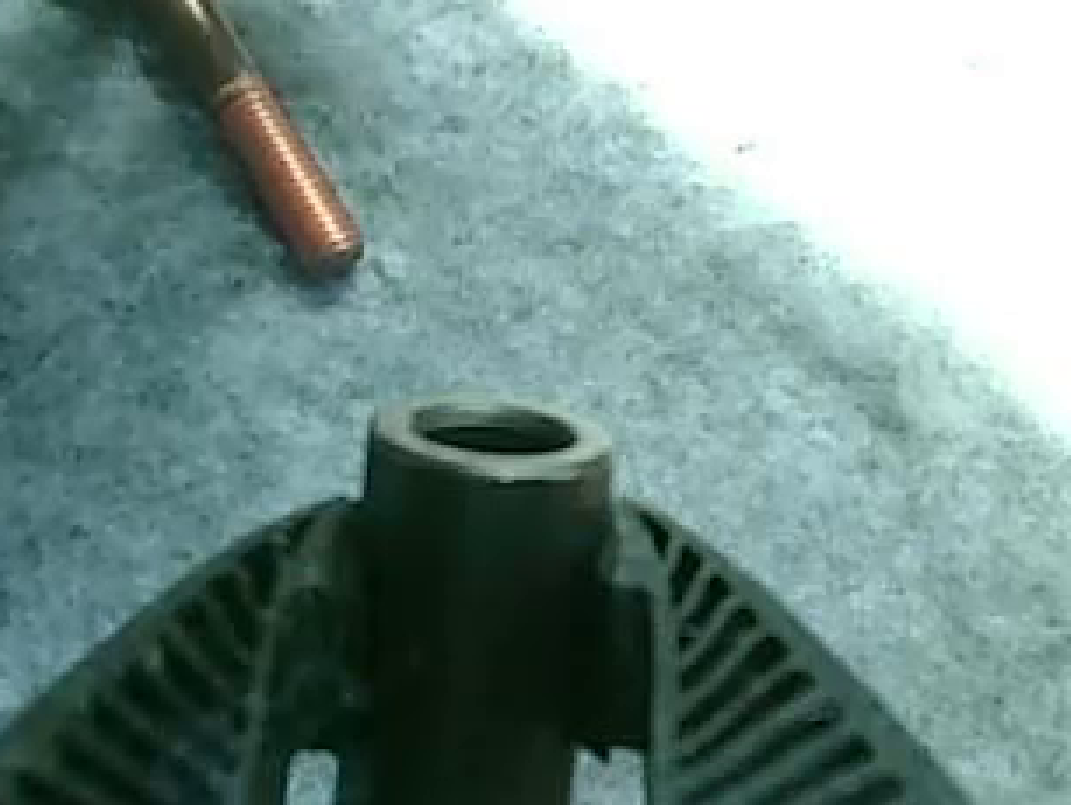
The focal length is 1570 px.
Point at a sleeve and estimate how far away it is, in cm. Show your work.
Position in the image: (484, 719)
Edges: (363, 649), (606, 678)
Size in pixels = sqrt((606 - 363)^2 + (678 - 649)^2) = 245 px
Actual size ≈ 1.9 cm
Depth = focal length * actual size / size in pixels = 1570 * 1.9 / 245 = 12.2 cm
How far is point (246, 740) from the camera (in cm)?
9.6
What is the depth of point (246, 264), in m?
0.22
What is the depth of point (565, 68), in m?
0.24
